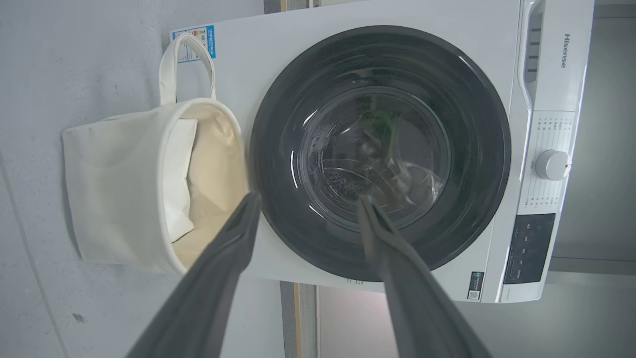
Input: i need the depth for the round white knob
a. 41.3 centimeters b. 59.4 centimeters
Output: a
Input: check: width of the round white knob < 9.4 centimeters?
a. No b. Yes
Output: b
